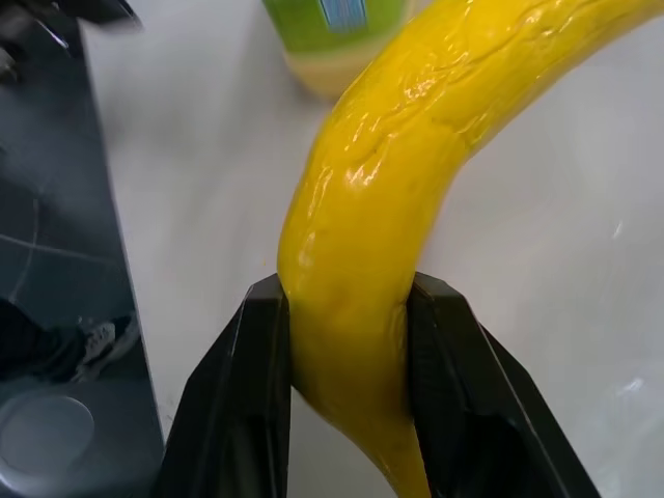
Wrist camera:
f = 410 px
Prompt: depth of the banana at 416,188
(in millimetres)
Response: 72 mm

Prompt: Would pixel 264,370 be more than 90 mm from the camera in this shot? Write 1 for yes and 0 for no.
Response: 0

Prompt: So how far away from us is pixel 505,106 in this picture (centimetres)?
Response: 7.5 cm

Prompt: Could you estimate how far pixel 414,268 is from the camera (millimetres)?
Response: 77 mm

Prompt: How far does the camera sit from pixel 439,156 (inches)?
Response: 2.9 in

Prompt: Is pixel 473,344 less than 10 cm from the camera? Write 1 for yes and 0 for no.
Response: 1

